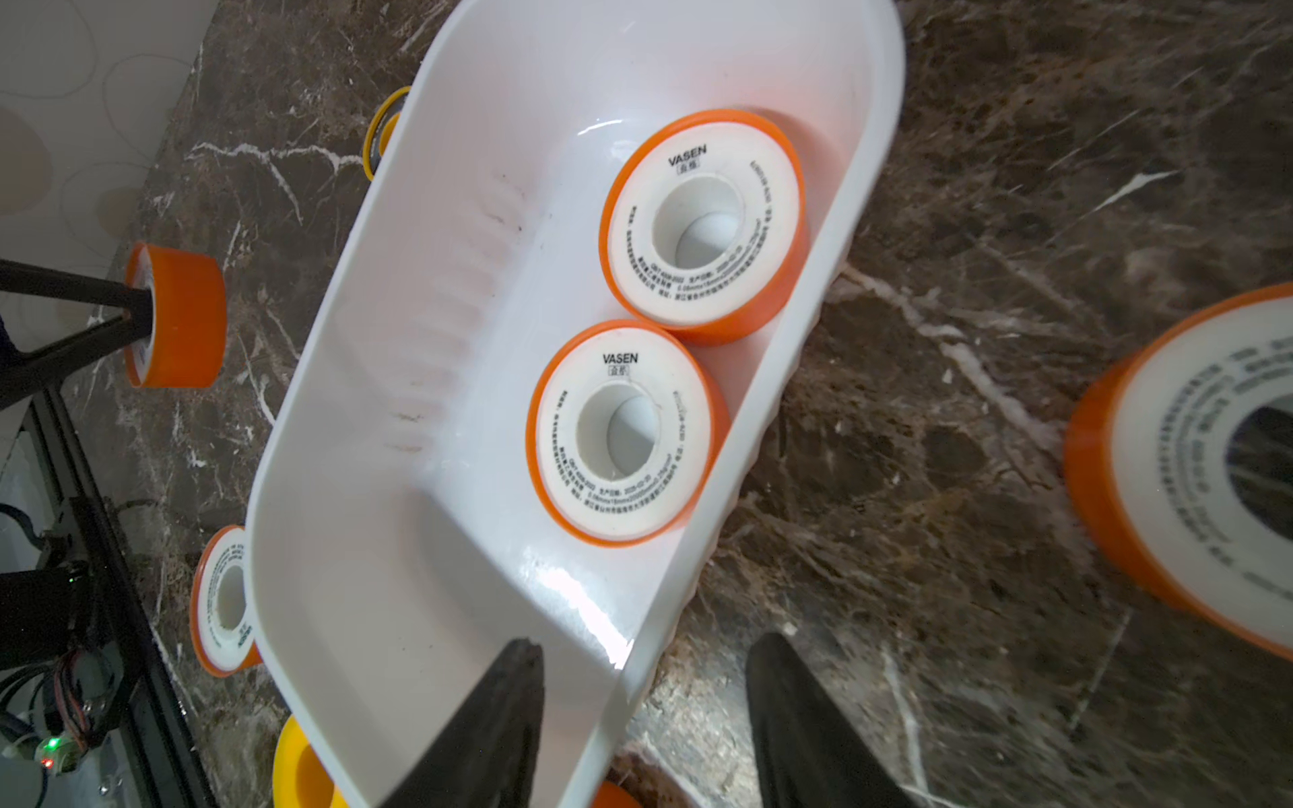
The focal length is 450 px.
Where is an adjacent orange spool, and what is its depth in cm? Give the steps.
Pixel: (177, 357)
Edge pixels: (176, 250), (176, 387)
Apparent size = 387 - 250 = 137 px
Real size ≈ 6.7 cm
Distance from the camera = focal length * real size / apparent size = 450 * 6.7 / 137 = 22.0 cm
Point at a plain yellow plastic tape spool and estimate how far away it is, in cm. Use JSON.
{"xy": [307, 776], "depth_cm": 20.0}
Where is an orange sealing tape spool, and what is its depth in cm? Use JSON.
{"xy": [702, 240], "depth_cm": 16.6}
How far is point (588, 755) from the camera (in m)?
0.105
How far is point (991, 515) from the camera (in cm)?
12.9
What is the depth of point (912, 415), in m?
0.141
